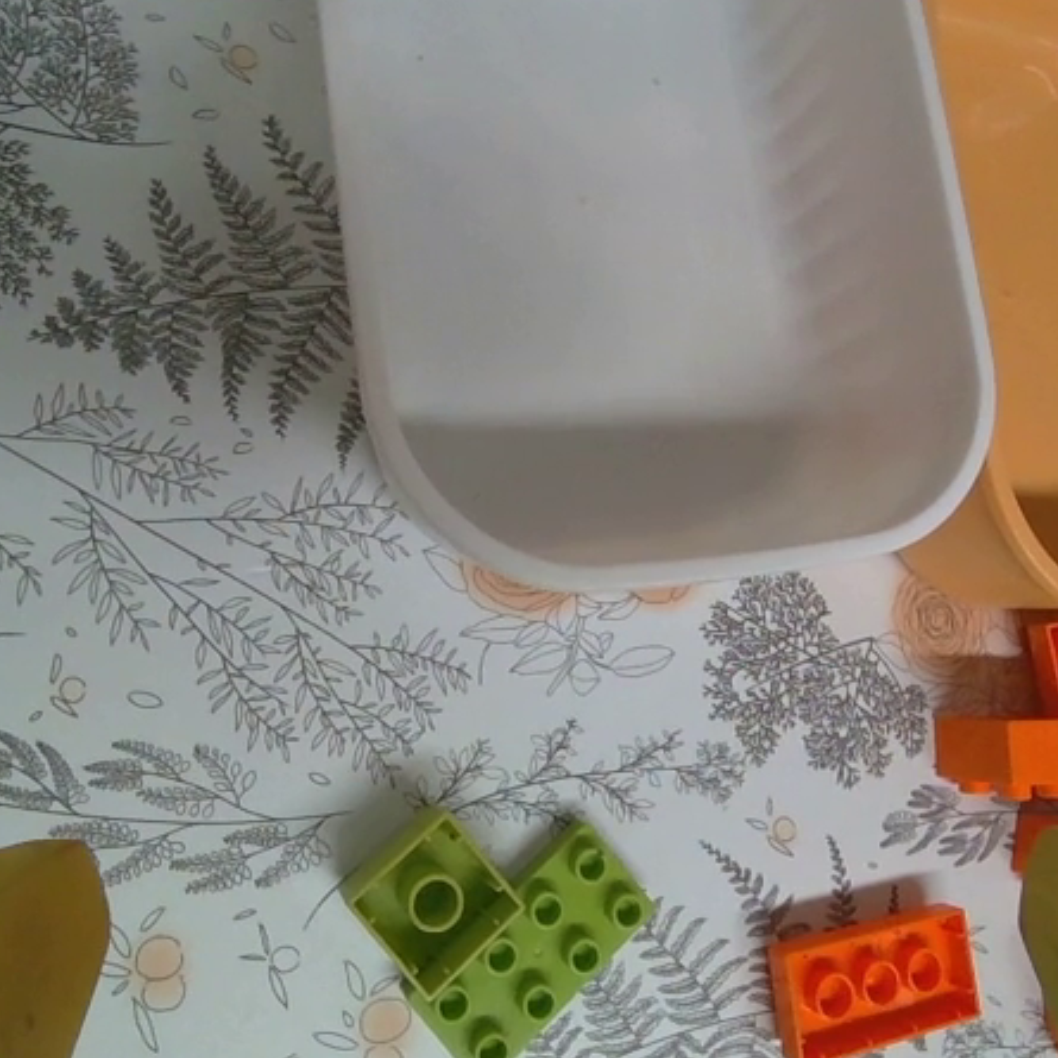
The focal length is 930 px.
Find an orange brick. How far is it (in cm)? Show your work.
Location: (888, 980)
Edge pixels: (860, 923), (888, 1045)
Size in the image = sqrt((888 - 860)^2 + (1045 - 923)^2) = 125 px
True size ≈ 3.4 cm
Depth = focal length * true size / size in the image = 930 * 3.4 / 125 = 25.3 cm
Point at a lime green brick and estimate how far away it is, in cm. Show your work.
Location: (588, 904)
Edge pixels: (442, 1041), (622, 865)
Size in the image = sqrt((622 - 442)^2 + (1041 - 865)^2) = 252 px
True size ≈ 6.3 cm
Depth = focal length * true size / size in the image = 930 * 6.3 / 252 = 23.2 cm
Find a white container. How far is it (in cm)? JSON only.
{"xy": [666, 307], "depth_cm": 28.9}
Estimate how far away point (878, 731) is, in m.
0.294
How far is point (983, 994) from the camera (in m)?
0.292
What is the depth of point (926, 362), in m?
0.253
